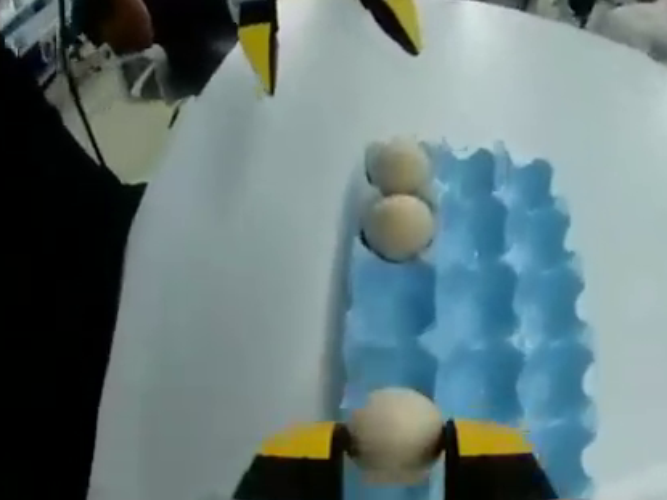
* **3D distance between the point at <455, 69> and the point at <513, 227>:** 23.7 cm
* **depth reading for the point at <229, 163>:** 29.2 cm
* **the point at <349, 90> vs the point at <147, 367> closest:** the point at <147, 367>
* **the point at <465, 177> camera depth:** 23.0 cm
